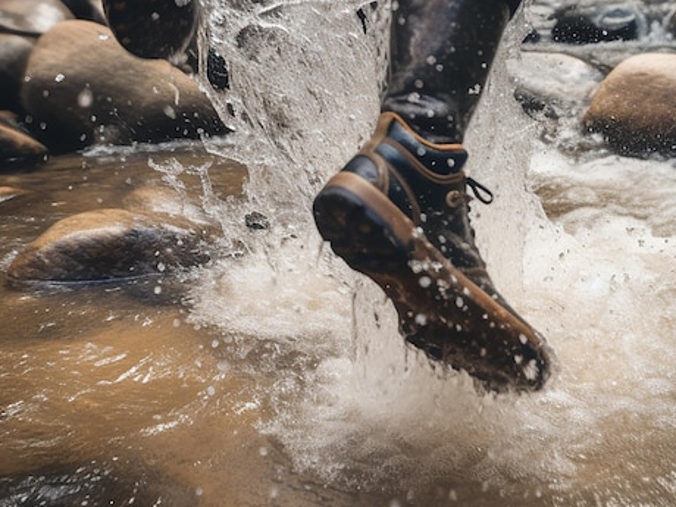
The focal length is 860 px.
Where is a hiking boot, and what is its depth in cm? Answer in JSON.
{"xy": [428, 254], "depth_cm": 77.4}
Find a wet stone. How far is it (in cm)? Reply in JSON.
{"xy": [109, 249], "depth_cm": 121.0}
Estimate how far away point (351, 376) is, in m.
0.95
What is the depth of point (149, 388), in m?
0.91
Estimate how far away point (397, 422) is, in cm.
87.3
